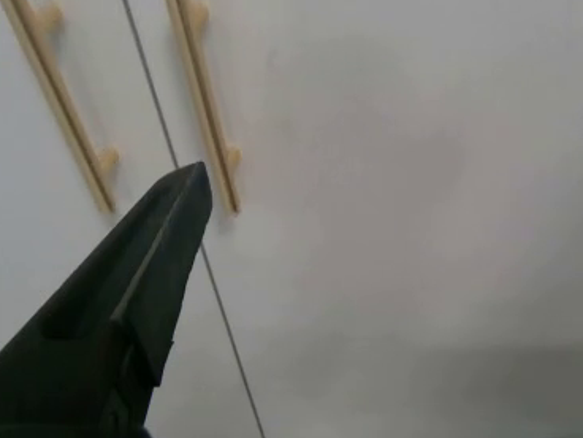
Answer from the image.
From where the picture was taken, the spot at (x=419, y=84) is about 27.9 centimetres away.
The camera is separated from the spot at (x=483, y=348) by 45.9 centimetres.
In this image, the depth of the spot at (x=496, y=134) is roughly 29.6 centimetres.
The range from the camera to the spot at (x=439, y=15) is 25.1 centimetres.
